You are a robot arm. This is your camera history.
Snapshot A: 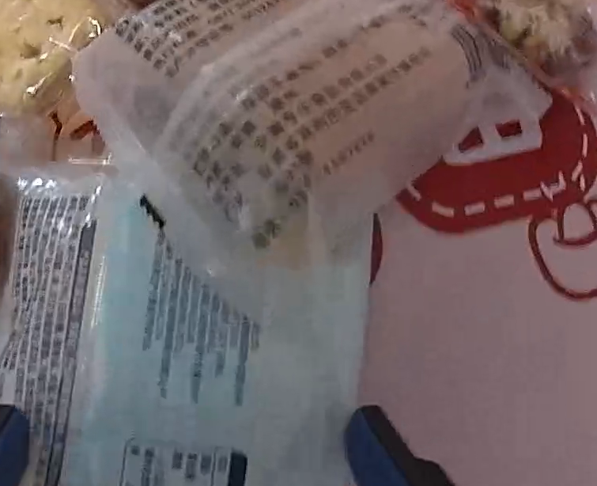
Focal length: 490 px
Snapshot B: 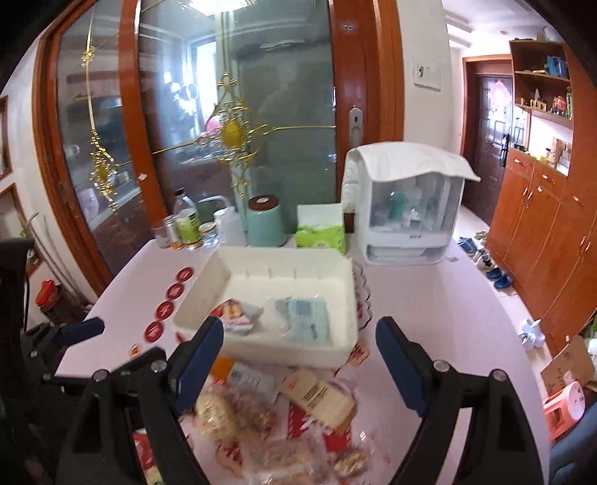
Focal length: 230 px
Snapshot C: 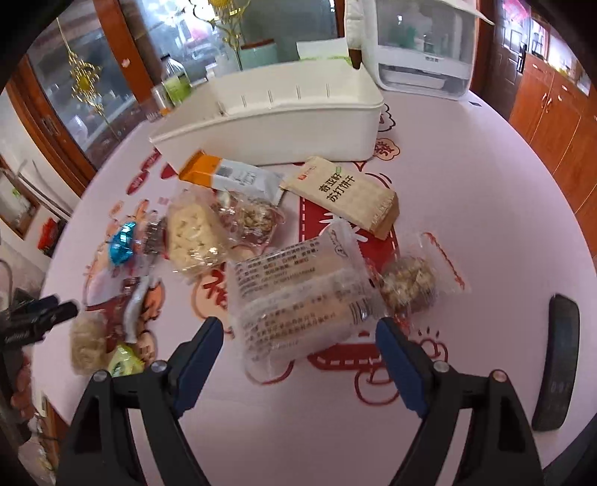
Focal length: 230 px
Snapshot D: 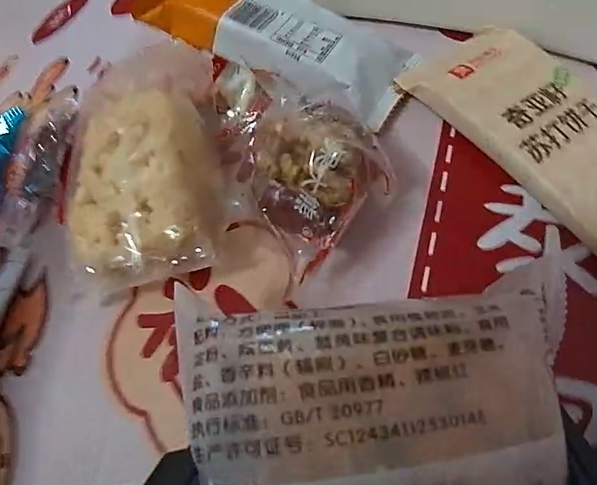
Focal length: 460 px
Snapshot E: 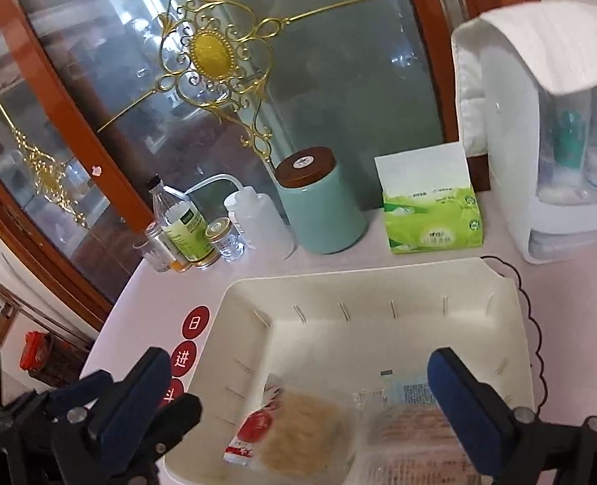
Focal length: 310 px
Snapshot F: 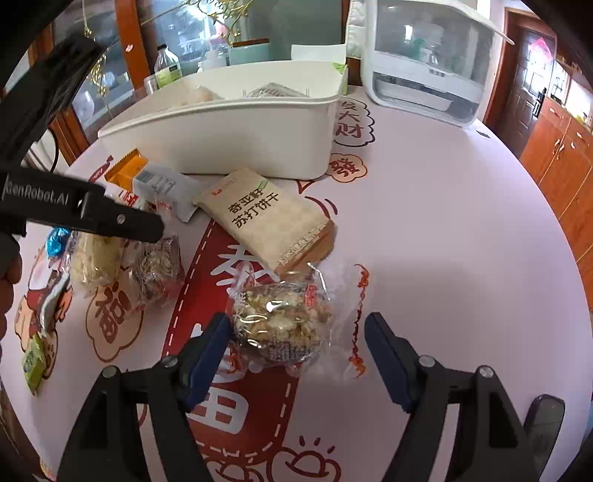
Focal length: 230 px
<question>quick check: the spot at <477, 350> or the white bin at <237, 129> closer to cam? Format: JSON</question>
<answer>{"value": "spot at <477, 350>"}</answer>
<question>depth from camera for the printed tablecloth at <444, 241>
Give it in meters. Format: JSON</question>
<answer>{"value_m": 0.170}</answer>
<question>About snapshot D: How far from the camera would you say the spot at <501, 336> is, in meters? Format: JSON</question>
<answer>{"value_m": 0.091}</answer>
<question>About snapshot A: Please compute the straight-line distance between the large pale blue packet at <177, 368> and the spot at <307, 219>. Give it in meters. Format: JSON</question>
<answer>{"value_m": 0.048}</answer>
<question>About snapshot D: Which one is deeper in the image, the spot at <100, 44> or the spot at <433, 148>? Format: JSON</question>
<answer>{"value": "spot at <100, 44>"}</answer>
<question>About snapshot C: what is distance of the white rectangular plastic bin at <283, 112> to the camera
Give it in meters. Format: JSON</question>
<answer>{"value_m": 0.206}</answer>
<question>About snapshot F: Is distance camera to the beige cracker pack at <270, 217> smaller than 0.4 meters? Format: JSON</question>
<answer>{"value": true}</answer>
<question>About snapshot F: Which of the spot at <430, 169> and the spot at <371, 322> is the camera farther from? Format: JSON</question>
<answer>{"value": "spot at <430, 169>"}</answer>
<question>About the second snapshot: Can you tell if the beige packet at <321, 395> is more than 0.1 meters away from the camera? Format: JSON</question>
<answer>{"value": true}</answer>
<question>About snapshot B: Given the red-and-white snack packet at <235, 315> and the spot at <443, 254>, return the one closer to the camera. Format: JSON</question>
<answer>{"value": "red-and-white snack packet at <235, 315>"}</answer>
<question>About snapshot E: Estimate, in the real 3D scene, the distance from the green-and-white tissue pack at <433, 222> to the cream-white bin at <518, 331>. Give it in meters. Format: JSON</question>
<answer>{"value_m": 0.186}</answer>
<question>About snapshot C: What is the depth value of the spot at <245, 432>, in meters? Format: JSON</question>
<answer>{"value_m": 0.144}</answer>
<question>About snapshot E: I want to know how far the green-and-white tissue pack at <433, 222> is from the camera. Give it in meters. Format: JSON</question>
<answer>{"value_m": 0.354}</answer>
